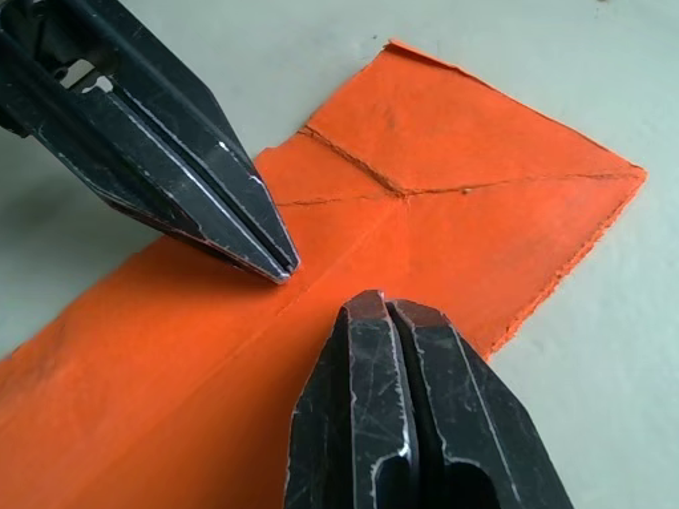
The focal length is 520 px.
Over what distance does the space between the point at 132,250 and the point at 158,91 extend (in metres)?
0.04

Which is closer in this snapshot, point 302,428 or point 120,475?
point 302,428

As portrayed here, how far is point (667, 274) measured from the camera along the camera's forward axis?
106 millimetres

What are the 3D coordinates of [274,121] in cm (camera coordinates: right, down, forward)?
(-1.8, -3.6, 14.2)

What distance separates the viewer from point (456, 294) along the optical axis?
108 mm

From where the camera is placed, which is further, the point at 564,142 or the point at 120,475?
the point at 564,142

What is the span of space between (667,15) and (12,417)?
19.3 cm

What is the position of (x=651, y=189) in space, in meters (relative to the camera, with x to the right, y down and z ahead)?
(0.072, -0.015, 0.116)

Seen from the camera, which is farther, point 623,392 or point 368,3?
point 368,3

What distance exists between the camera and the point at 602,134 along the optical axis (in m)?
0.12

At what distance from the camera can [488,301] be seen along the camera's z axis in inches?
4.19

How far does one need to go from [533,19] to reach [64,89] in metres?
0.13

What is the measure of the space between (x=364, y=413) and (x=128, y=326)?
6.9cm

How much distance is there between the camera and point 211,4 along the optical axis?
175 millimetres

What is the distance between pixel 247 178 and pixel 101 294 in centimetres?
4.4

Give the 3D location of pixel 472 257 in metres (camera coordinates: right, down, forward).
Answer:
(0.029, 0.001, 0.112)

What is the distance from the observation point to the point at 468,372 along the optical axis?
0.07 meters

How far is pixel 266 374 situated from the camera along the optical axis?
4.08 inches

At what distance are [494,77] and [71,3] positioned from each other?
10.3 cm

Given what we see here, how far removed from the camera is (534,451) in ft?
0.20

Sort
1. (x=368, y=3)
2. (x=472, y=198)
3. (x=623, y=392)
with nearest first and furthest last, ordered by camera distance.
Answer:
(x=623, y=392) → (x=472, y=198) → (x=368, y=3)

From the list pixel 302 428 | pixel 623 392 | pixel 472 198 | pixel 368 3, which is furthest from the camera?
pixel 368 3

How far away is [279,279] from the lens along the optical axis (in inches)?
4.37
